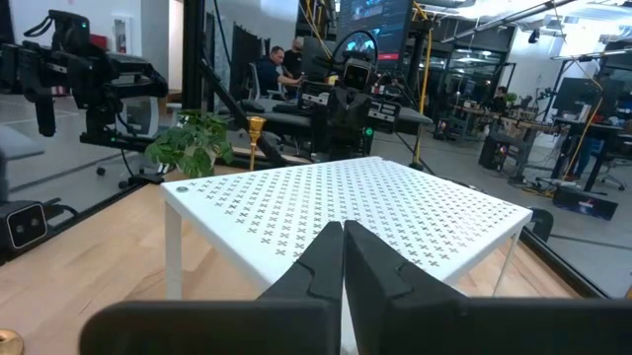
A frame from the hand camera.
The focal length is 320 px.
- How much more distant than the point at <304, 224> is the point at <451, 158>? Reply in plain English.
- The point at <451, 158> sits 496.3 centimetres further back.
- How far from the camera would you say the point at <603, 165> is? Reply in plain English.
- Somewhere near 398.5 centimetres.
- What distance is the point at <628, 263> from the camera at? Reply in plain English.
- Maybe 250.8 centimetres.
- The point at <394, 237> to the point at <304, 224>, how far? Reply in plain English.
- Best guess: 6.9 centimetres.
- Looking at this photo, what's the depth of the point at <260, 182>? Reply in plain English.
- 31.1 centimetres.
